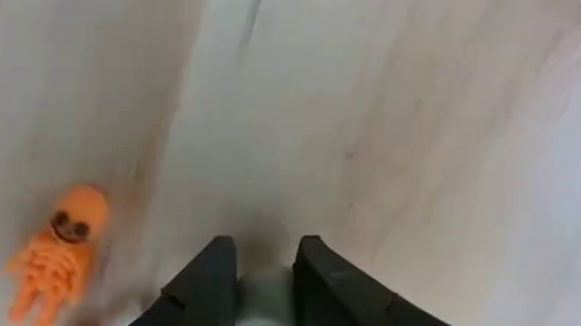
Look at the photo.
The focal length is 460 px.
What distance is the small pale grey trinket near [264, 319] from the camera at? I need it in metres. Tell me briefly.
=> It's 0.103 m away.
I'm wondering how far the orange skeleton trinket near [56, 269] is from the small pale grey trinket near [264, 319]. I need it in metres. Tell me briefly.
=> Best guess: 0.048 m.
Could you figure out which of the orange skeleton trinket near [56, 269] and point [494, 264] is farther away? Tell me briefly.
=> Point [494, 264] sits farther back.
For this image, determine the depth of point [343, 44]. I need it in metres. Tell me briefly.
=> Close to 0.108 m.
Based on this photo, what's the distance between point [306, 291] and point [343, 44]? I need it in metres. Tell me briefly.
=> Around 0.055 m, point to point.
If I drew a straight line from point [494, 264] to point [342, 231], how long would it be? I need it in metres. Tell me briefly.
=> roughly 0.042 m
